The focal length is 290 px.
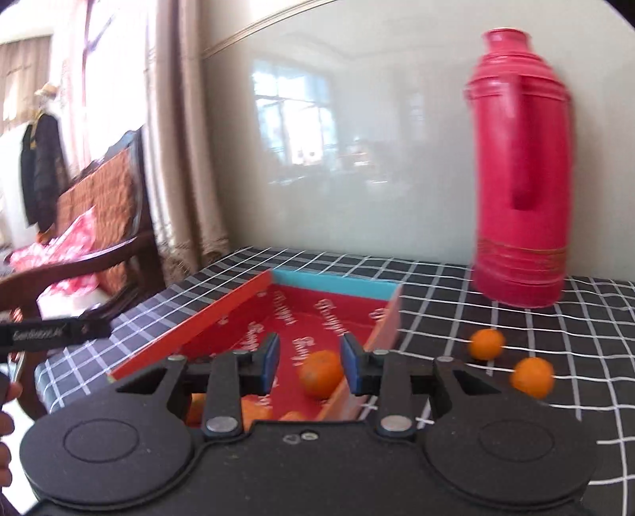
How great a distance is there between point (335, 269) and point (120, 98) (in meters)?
1.37

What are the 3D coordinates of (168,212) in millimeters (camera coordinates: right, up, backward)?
(-320, 130, -606)

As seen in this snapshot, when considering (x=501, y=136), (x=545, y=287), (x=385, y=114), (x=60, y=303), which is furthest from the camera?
(x=60, y=303)

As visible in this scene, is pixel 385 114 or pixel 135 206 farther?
pixel 135 206

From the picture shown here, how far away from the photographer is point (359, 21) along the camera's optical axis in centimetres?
39.3

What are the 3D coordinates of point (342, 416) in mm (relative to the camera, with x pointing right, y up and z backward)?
(20, -93, -170)

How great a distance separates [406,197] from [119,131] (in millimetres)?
1366

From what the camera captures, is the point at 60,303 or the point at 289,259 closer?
the point at 289,259

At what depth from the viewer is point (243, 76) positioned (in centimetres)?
56.5

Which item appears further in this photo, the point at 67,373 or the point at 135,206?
the point at 135,206

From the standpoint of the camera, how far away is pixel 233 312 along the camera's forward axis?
312 millimetres

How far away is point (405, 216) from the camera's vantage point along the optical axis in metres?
0.50

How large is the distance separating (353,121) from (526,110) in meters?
0.33

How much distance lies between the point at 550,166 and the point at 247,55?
636 mm

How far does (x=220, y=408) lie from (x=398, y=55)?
1.784ft

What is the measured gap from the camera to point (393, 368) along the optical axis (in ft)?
0.28

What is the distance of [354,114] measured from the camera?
0.48 m

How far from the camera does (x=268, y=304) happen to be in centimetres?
36.3

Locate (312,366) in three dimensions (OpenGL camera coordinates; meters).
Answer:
(0.002, -0.076, -0.224)

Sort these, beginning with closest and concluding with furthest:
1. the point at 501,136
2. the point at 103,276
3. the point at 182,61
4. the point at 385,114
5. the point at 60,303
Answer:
the point at 501,136 → the point at 385,114 → the point at 182,61 → the point at 60,303 → the point at 103,276

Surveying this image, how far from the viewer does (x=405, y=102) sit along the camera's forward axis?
0.42m

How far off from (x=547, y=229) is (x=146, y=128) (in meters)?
0.79

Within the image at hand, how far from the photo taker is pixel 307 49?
46.8 cm
